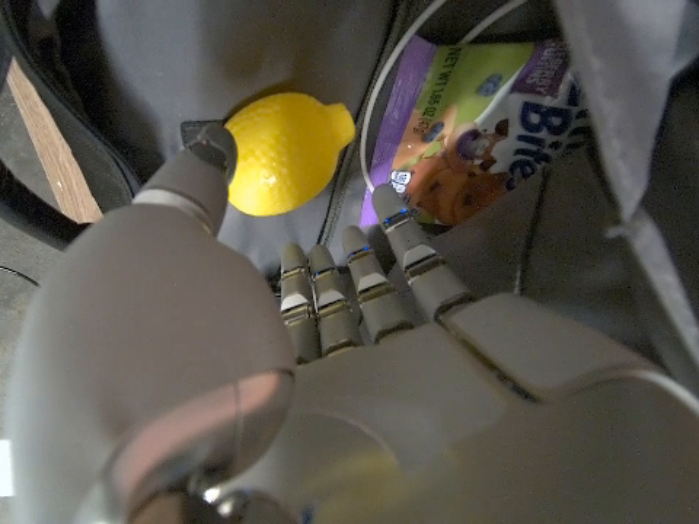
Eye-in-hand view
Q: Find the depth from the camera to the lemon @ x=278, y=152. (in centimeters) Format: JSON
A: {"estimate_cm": 17.7}
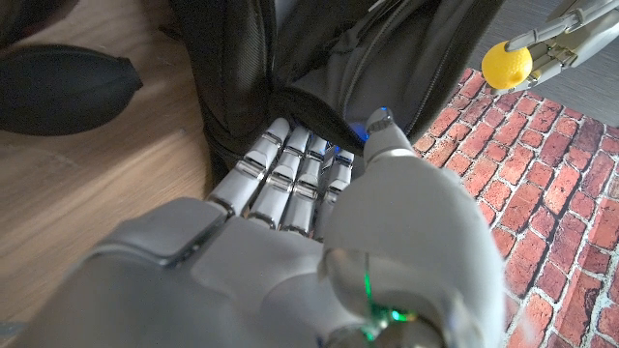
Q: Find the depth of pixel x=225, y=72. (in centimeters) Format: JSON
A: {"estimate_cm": 15.8}
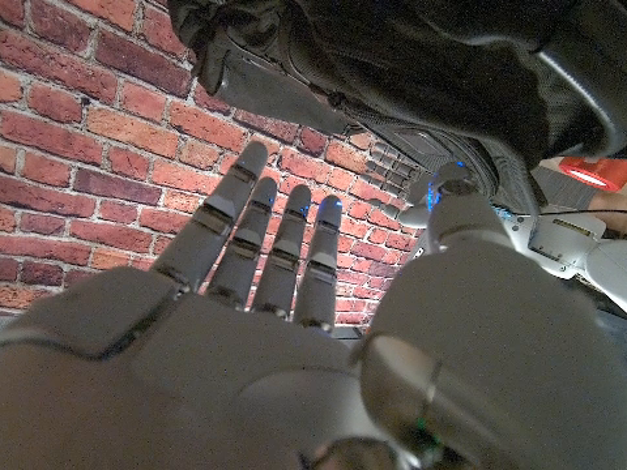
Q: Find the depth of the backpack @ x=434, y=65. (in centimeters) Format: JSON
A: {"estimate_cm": 15.9}
